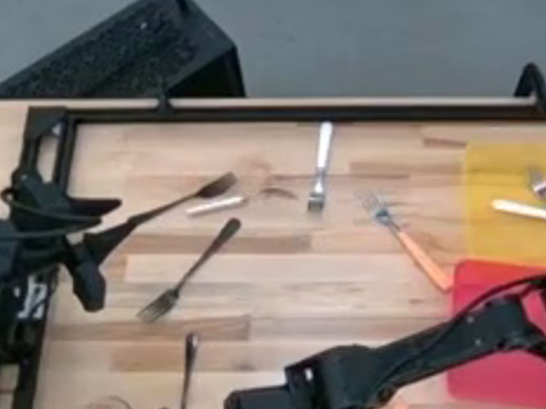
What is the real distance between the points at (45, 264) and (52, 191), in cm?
8.4
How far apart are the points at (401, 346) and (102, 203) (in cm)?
38.0
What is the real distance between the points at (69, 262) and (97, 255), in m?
0.032
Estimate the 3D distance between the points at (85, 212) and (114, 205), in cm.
3.3
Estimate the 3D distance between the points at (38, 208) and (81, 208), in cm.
9.5
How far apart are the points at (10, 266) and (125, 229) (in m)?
0.132
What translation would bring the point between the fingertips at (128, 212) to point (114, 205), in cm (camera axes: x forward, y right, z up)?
-0.3, -1.6, 0.8
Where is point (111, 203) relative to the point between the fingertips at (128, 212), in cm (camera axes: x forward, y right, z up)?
-0.8, -1.7, 1.1
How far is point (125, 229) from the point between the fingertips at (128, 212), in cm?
3.1
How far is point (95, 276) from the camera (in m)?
0.777
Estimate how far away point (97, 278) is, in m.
0.777
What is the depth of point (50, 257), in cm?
79.8
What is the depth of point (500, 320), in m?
0.721
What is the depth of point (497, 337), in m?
0.717
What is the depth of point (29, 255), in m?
0.774
